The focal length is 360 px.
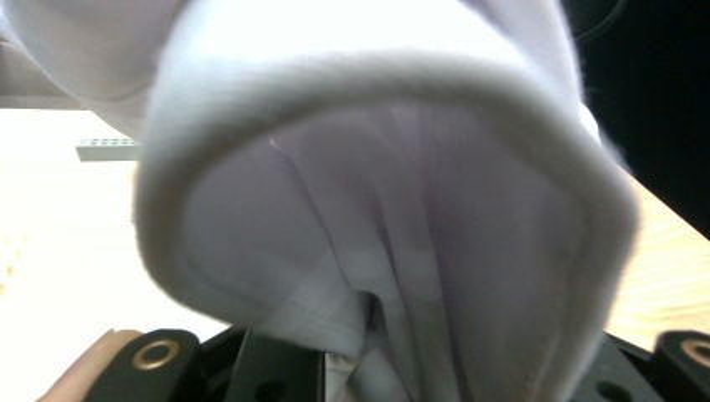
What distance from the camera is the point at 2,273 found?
0.982 ft

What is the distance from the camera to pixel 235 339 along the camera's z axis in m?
0.068

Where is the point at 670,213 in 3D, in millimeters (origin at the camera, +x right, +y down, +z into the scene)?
(420, 16, 480)

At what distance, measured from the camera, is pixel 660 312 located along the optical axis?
34.9cm

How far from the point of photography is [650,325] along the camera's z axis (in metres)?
0.334

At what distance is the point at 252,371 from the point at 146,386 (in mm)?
15

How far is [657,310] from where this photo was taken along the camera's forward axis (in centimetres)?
35.0

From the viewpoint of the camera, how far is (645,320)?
0.337m

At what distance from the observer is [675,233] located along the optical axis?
0.448 metres

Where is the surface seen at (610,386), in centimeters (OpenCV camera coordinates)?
(3.9, 2.8, 5.5)

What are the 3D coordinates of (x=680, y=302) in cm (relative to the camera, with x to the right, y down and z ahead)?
(32.9, 10.2, 36.5)

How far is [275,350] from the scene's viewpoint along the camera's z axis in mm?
61

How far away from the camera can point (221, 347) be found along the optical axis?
0.217ft
